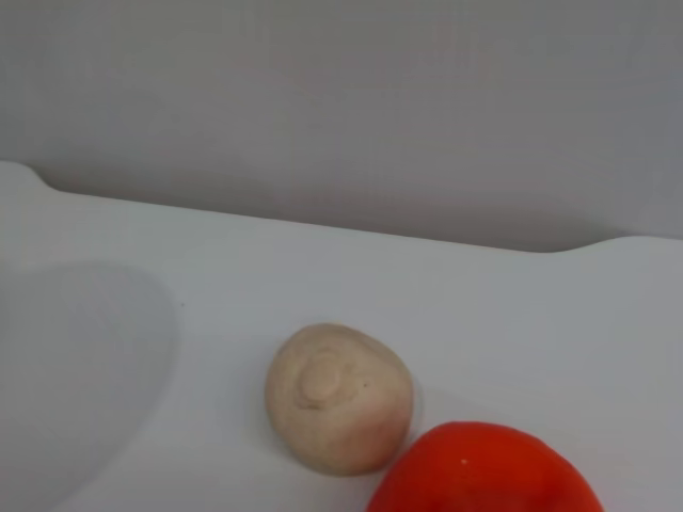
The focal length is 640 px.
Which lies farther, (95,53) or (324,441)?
(95,53)

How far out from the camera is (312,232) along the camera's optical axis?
1.221 ft

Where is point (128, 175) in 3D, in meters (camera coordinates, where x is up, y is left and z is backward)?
(0.054, 0.143, -0.423)

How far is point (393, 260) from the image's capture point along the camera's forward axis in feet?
1.15

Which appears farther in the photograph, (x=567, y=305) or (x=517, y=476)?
(x=567, y=305)

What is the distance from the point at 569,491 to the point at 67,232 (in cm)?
31.0

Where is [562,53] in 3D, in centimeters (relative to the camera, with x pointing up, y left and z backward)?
(8.7, -9.2, -28.0)

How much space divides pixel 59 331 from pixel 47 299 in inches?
1.06

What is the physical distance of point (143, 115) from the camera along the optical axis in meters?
0.38

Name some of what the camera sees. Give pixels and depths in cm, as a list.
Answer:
- orange (481, 469): 22.1 cm
- small beige bun (337, 397): 24.7 cm

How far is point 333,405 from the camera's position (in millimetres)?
245

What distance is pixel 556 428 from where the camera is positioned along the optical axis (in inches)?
10.66

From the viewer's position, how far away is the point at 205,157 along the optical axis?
15.43 inches

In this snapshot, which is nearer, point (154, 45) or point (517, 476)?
point (517, 476)

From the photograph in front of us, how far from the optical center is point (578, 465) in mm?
258

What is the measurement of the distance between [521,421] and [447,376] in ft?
0.12

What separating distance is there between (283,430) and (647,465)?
0.14m

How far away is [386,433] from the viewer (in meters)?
0.25
